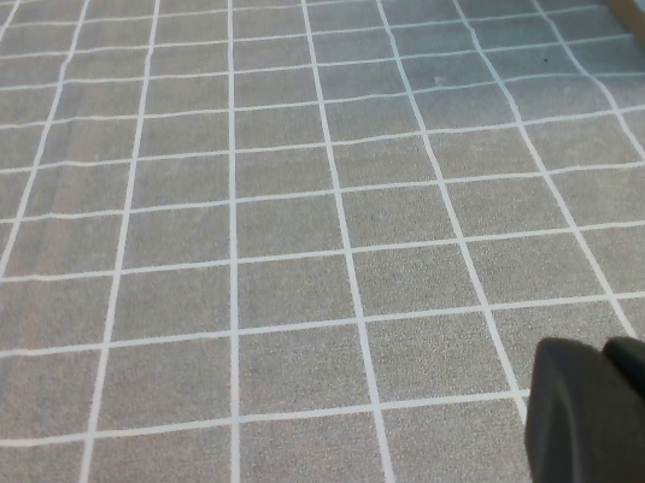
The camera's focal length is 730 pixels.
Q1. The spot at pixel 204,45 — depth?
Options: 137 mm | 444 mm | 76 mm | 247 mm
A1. 444 mm

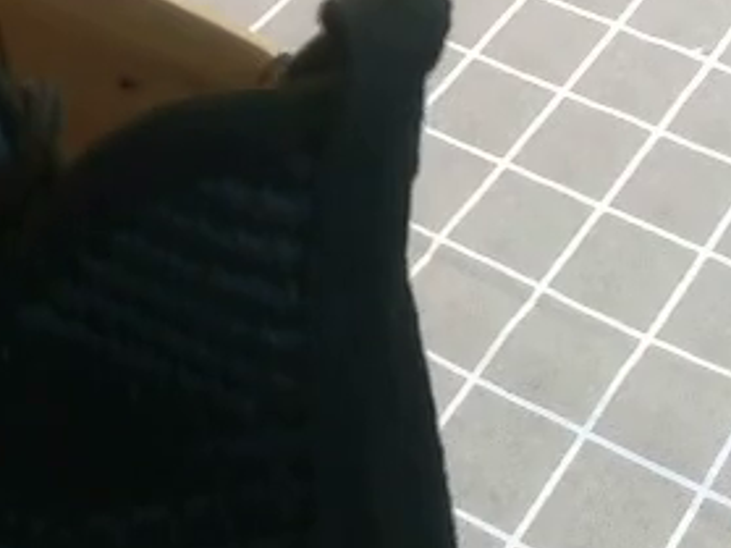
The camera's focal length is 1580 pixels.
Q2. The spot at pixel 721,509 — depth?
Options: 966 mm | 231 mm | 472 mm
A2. 472 mm

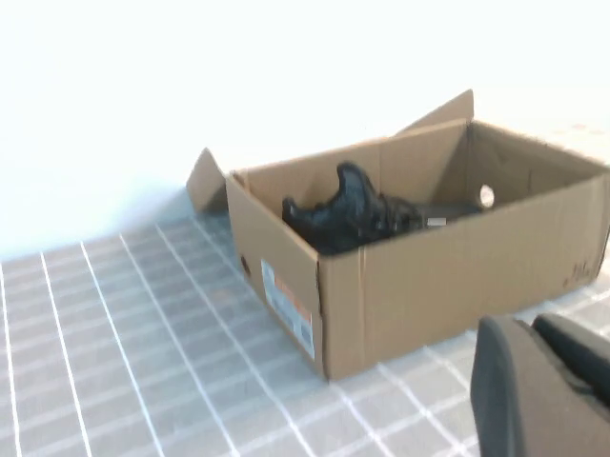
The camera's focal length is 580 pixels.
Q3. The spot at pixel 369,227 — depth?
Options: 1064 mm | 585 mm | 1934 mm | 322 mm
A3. 585 mm

